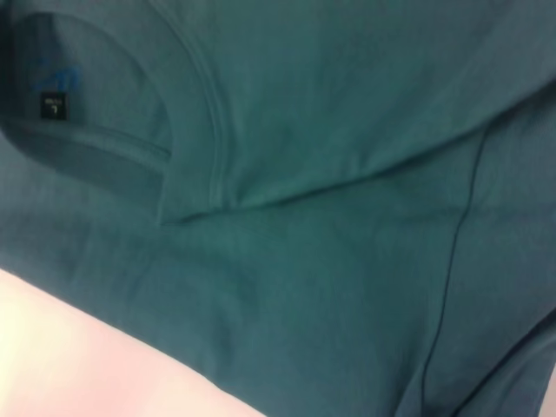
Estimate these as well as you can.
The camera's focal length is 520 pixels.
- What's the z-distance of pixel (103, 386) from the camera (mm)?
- 269 mm
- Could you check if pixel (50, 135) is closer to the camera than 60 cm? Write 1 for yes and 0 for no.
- 1
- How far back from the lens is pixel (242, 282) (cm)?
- 25.1 cm
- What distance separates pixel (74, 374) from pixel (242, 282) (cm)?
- 10.6 cm
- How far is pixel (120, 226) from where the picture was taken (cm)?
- 27.2 cm
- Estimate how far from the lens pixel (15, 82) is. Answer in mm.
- 279 mm
